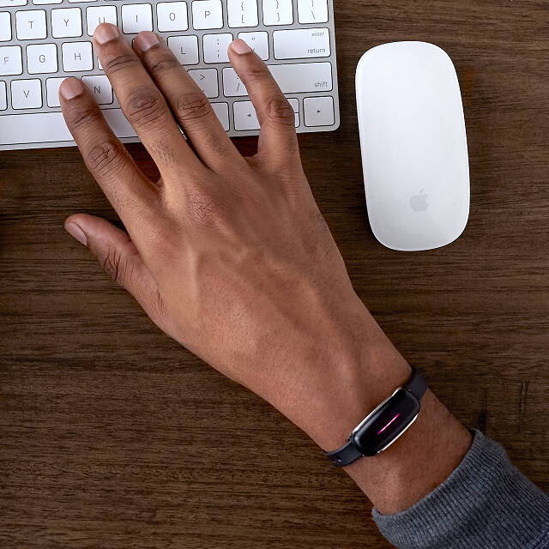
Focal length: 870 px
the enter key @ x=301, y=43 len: 3.0cm
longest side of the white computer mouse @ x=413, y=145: 11.3cm
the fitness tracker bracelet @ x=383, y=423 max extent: 6.3cm
